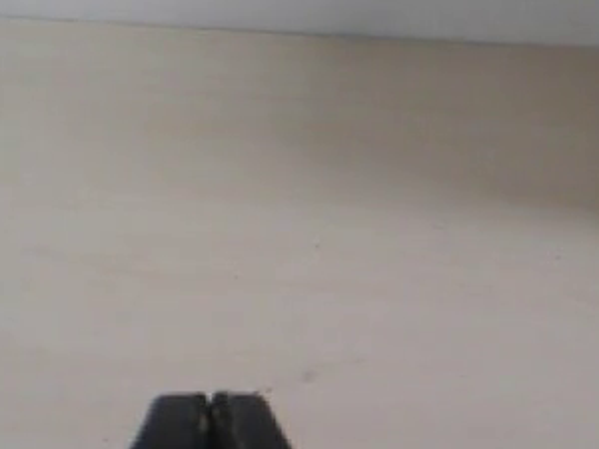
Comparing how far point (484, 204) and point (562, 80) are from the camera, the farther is point (562, 80).
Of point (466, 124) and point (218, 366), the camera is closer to point (218, 366).
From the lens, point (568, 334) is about 43.8cm away.
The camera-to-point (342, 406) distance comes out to 39.1cm.
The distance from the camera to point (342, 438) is 37.7cm.
